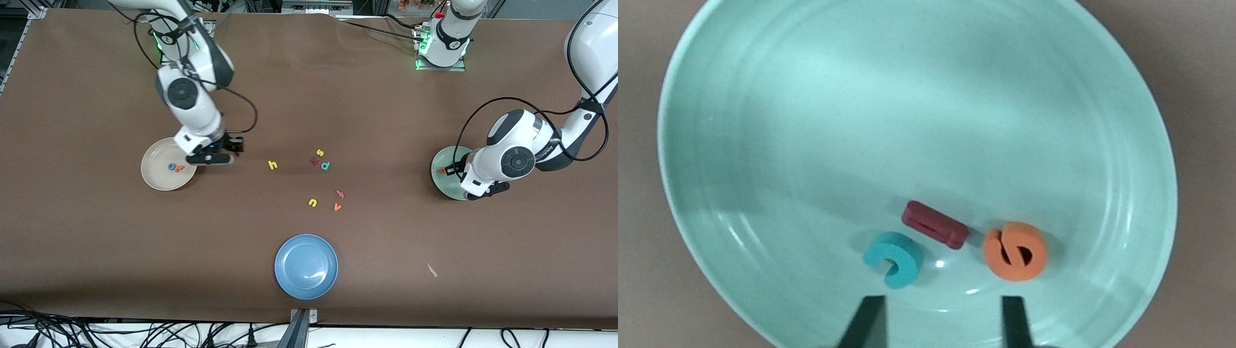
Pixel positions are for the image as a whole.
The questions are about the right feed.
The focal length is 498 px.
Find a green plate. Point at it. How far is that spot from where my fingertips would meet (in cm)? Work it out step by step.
Where the fingertips would meet: at (941, 323), depth ≈ 16.4 cm
Green plate: at (751, 79), depth ≈ 19.6 cm
Ahead = object depth - fingertip depth = 19.6 - 16.4 = 3.2 cm
Right of the fingertips ≈ -7.7 cm
Down from the fingertips ≈ -8.5 cm
Total distance = √(ahead² + right² + down²) = √(3.2² + (-7.7)² + (-8.5)²) = 11.9 cm
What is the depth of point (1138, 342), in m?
0.23
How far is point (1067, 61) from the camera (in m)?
0.17
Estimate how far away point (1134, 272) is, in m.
0.19
